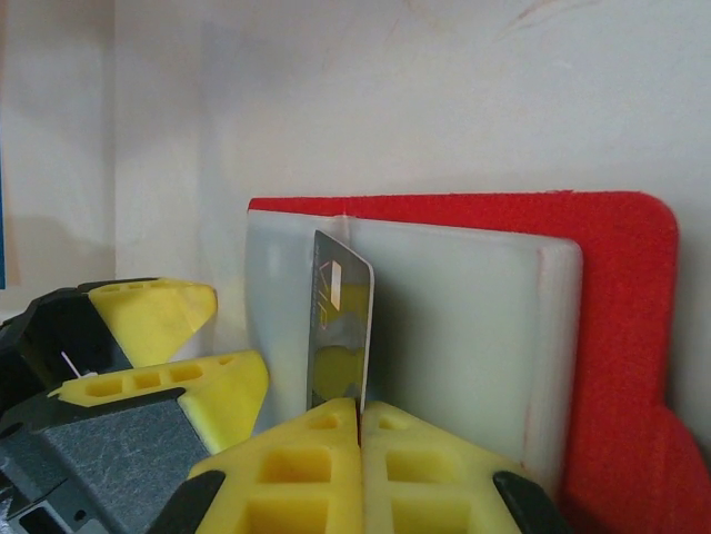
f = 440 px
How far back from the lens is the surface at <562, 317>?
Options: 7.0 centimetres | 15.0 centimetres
7.0 centimetres
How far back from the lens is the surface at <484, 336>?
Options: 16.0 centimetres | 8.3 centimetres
8.3 centimetres
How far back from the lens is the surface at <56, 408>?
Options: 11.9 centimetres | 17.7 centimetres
11.9 centimetres
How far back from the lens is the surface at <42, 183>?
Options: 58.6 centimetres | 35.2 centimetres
58.6 centimetres
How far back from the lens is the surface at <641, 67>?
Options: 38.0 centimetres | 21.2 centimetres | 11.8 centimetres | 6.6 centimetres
6.6 centimetres
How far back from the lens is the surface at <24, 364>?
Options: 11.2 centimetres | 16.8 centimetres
16.8 centimetres
